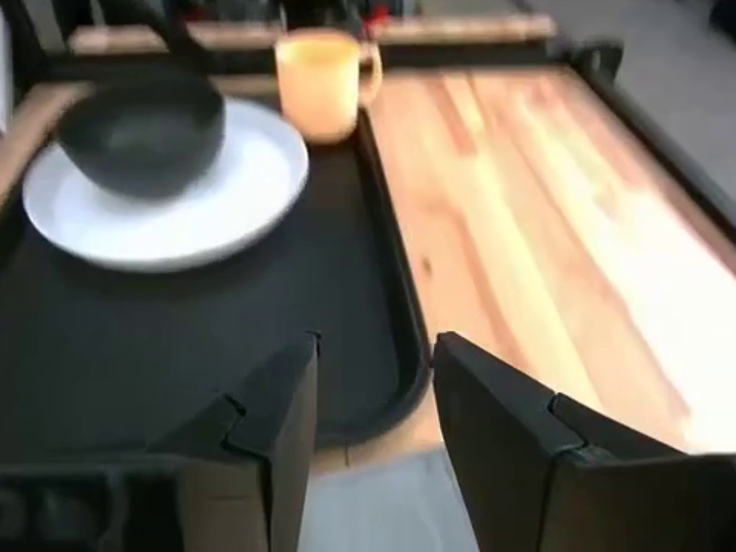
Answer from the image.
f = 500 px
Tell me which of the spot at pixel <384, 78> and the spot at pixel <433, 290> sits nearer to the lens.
spot at pixel <433, 290>
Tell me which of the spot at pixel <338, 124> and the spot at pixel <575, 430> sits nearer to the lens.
spot at pixel <575, 430>
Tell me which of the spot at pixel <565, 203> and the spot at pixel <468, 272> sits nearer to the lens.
spot at pixel <468, 272>
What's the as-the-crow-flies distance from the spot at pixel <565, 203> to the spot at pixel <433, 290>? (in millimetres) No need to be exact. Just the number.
186
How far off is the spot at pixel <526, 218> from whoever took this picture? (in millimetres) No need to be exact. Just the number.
483
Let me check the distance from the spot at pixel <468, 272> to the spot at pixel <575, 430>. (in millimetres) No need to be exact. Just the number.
372
